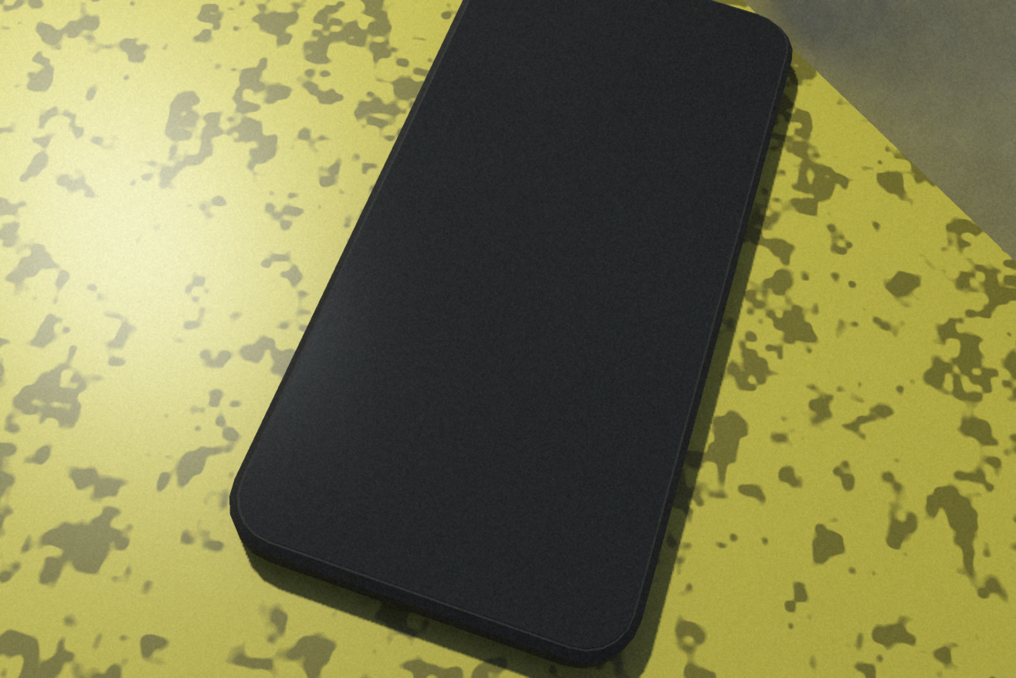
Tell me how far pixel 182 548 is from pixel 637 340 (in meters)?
0.092

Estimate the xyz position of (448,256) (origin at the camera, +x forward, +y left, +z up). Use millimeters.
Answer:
(218, 12, 16)

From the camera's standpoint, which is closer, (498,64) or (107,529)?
(107,529)

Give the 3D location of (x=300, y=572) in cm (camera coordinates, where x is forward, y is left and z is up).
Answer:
(19.3, 3.6, -4.1)

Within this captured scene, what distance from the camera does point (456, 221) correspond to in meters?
0.222

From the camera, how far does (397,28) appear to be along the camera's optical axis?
25.5 cm

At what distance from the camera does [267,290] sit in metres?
0.221

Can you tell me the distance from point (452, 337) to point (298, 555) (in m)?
0.050

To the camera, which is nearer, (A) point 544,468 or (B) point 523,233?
(A) point 544,468

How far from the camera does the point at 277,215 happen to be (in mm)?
229

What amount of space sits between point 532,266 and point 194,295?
2.63 inches

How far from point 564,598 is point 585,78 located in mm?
114

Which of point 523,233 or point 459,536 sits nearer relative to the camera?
point 459,536

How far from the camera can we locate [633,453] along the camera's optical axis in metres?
0.202

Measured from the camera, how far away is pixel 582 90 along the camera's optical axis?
0.241 meters

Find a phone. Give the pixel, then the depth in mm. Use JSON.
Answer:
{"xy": [525, 323], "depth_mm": 213}

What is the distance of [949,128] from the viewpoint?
9.27 inches

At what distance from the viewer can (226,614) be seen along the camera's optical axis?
191mm
